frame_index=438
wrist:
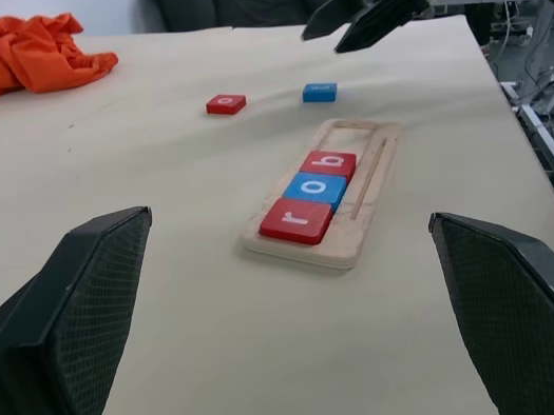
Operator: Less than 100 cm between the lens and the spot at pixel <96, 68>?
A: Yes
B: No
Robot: A
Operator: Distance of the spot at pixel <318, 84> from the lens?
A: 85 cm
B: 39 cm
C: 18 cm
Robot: B
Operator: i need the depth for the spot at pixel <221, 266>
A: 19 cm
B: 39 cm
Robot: A
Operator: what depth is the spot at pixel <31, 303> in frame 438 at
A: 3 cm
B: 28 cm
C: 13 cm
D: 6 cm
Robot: D
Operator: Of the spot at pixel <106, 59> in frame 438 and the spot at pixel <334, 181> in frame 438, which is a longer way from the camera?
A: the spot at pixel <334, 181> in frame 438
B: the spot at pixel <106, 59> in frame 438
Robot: B
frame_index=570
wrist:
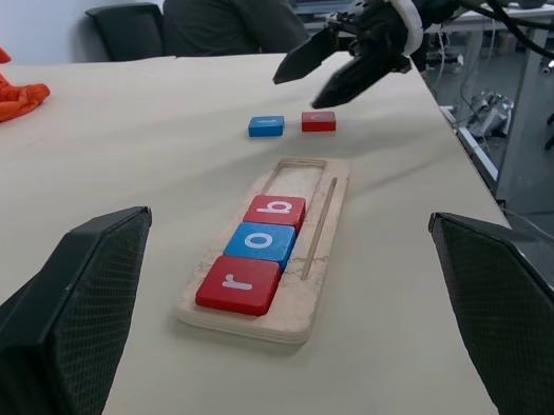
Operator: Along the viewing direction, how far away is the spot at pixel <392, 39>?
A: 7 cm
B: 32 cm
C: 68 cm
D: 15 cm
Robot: B
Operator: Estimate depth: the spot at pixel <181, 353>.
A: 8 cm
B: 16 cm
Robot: B
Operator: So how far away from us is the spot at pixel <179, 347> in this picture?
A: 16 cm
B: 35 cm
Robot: A
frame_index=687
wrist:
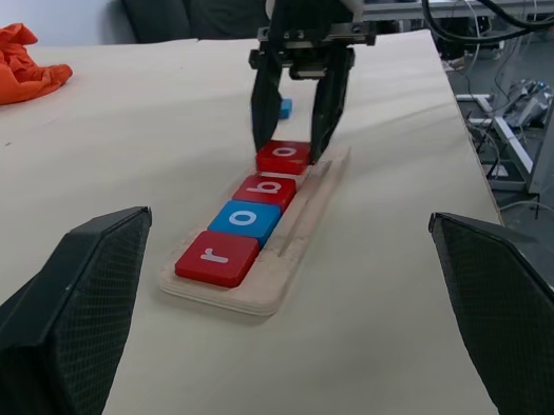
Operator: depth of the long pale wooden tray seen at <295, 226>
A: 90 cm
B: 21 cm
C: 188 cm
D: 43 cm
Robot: B
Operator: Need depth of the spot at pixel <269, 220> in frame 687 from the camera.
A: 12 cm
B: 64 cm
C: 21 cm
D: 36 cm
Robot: C
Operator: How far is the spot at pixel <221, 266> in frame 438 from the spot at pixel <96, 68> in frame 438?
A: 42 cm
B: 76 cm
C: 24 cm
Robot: A
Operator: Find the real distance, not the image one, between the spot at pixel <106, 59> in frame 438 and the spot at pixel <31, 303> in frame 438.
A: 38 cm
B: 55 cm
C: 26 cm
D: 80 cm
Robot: B
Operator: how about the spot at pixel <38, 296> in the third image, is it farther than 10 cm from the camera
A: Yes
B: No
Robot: B
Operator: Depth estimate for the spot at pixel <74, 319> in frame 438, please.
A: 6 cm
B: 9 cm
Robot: A
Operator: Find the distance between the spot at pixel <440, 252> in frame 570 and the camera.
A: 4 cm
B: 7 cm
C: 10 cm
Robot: C
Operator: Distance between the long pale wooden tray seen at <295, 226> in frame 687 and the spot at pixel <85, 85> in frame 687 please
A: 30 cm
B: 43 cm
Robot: B
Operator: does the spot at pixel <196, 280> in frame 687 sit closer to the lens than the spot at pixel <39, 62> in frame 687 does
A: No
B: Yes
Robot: B
